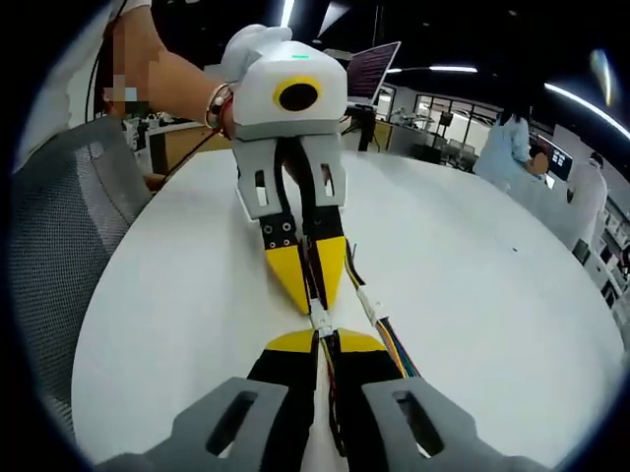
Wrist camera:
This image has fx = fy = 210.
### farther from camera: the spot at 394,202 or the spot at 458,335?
The spot at 394,202 is further.

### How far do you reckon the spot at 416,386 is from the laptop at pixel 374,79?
approx 67.0 centimetres

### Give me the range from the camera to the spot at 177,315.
Looks like 11.7 centimetres.

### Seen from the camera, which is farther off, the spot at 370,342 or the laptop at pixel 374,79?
The farther one is the laptop at pixel 374,79.

